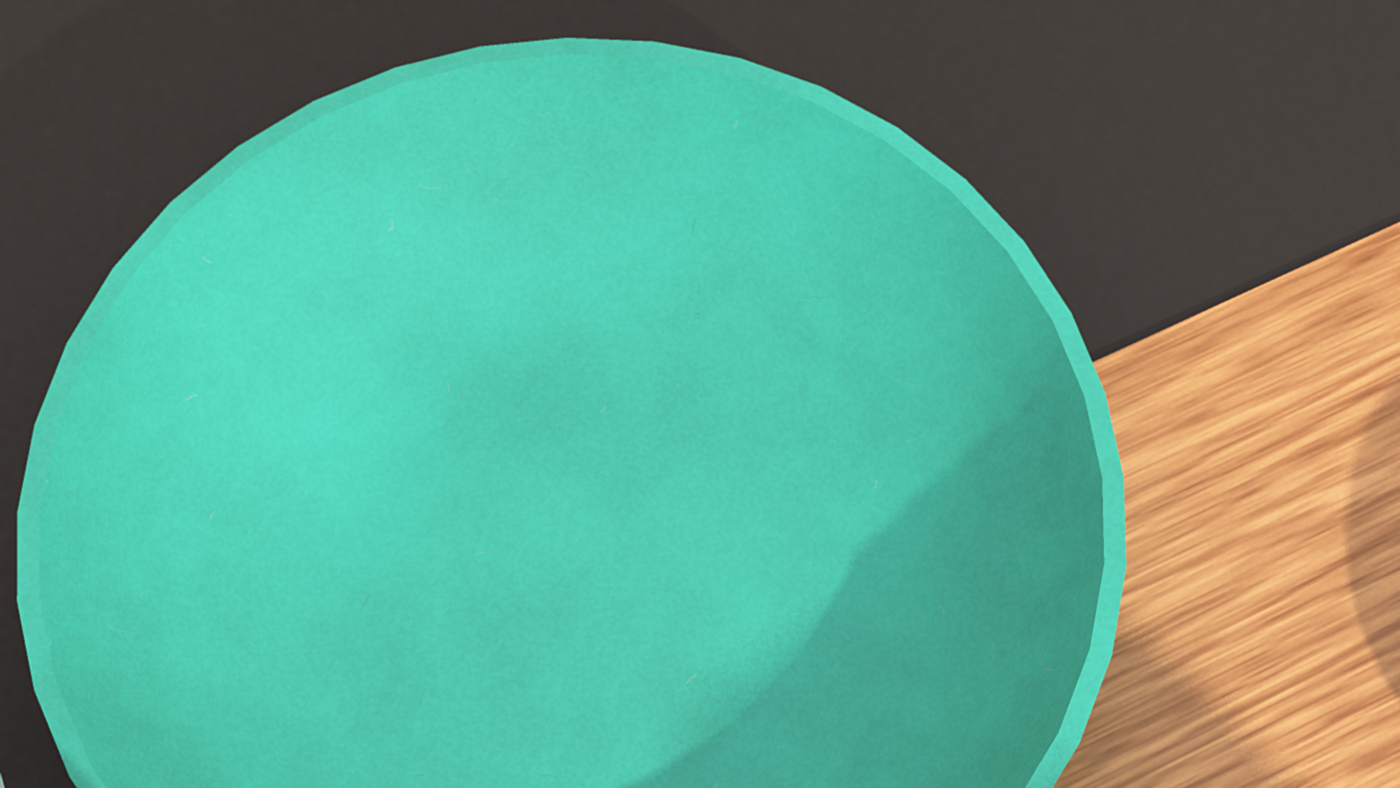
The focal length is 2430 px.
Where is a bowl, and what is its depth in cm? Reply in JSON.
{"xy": [573, 453], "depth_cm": 36.8}
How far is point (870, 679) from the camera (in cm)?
34.9
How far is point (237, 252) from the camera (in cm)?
36.1
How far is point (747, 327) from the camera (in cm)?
37.5
